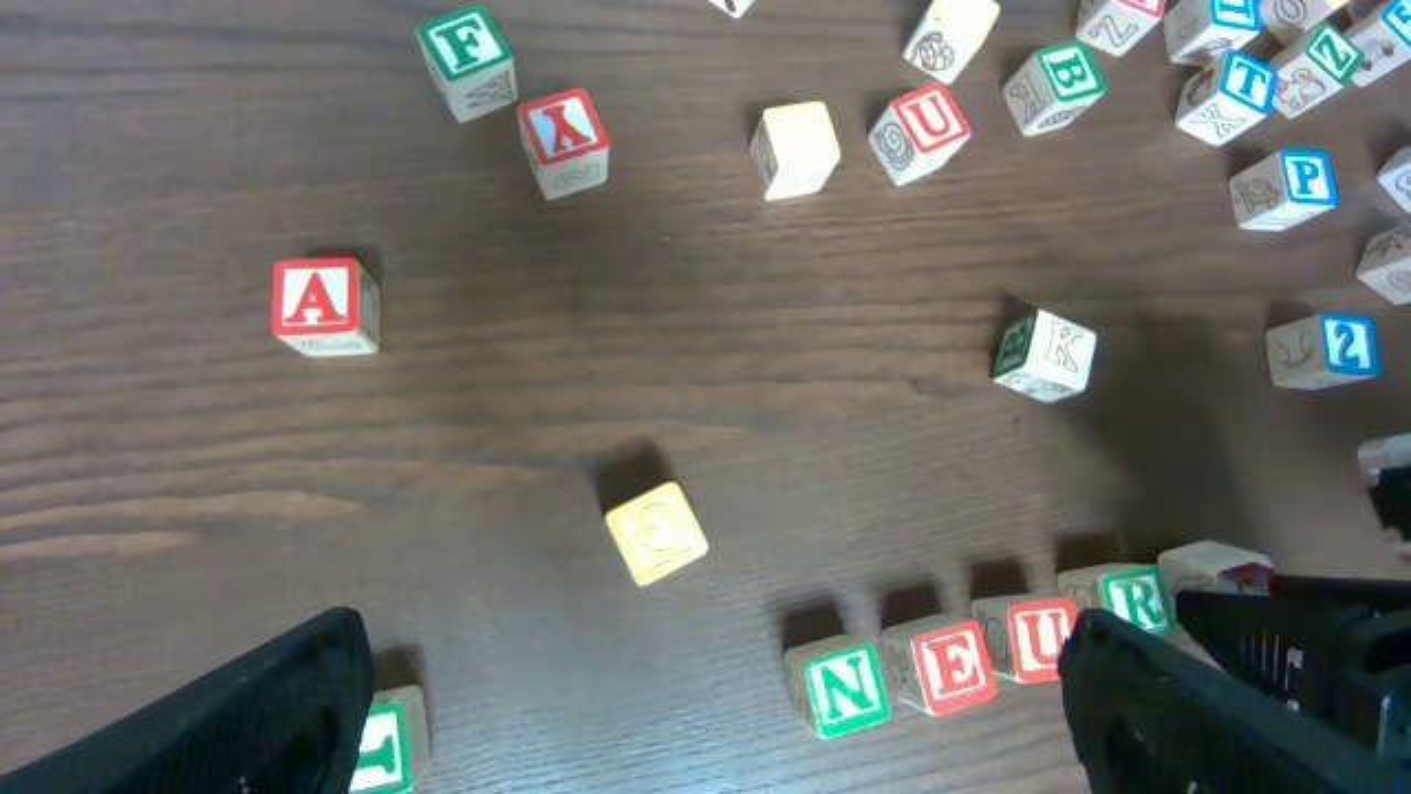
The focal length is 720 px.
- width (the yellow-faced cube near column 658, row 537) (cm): 3.0
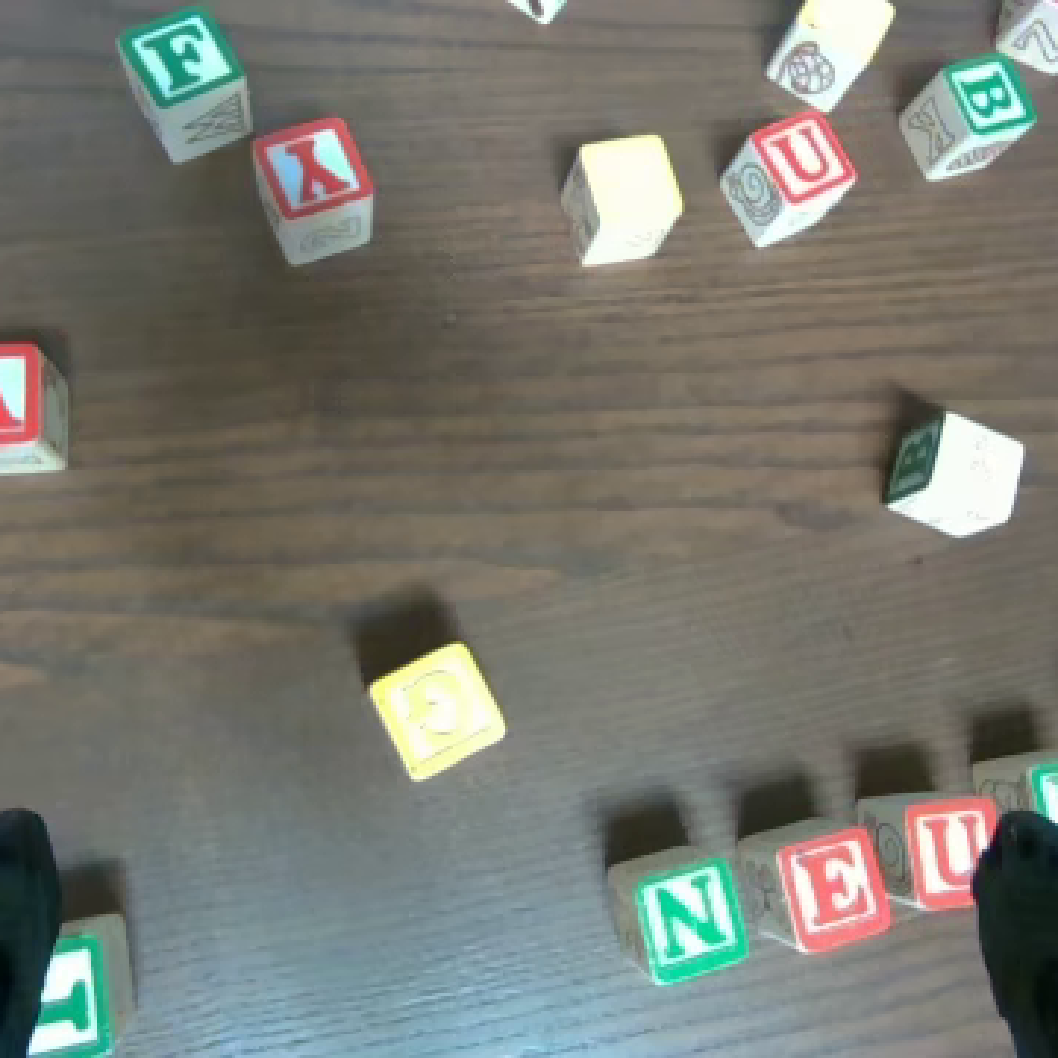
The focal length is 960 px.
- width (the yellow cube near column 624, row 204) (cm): 3.8
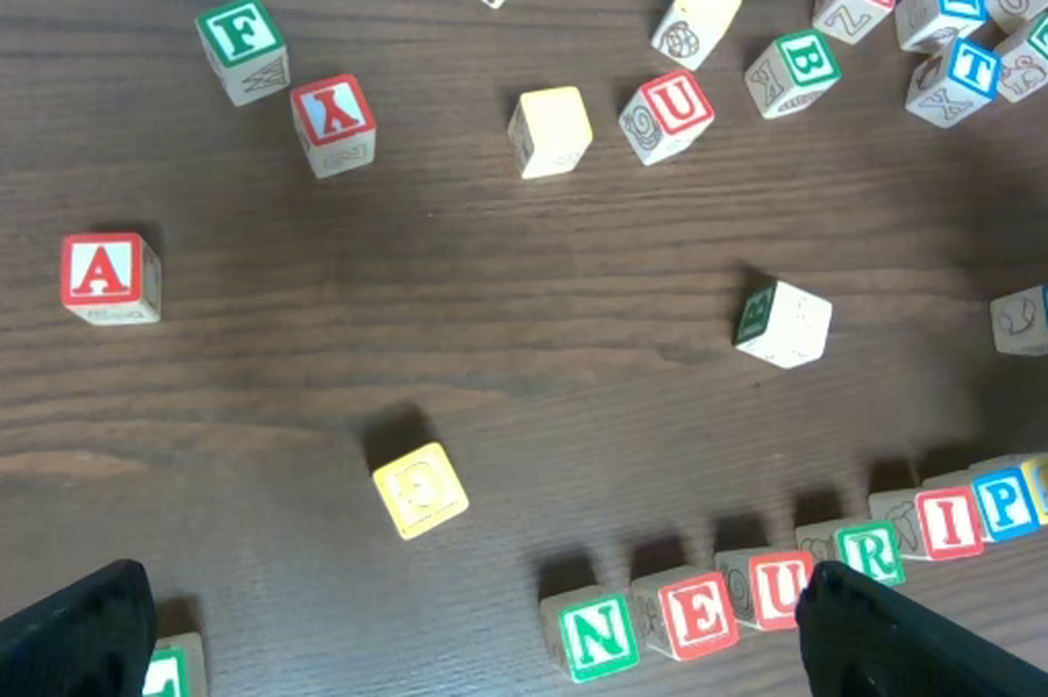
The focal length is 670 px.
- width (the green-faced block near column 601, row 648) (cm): 2.9
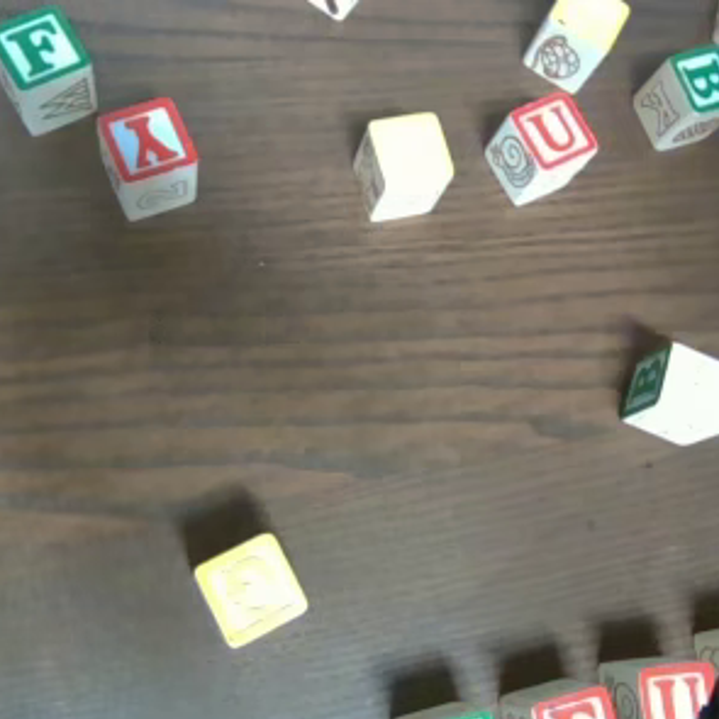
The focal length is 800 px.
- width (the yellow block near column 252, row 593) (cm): 3.0
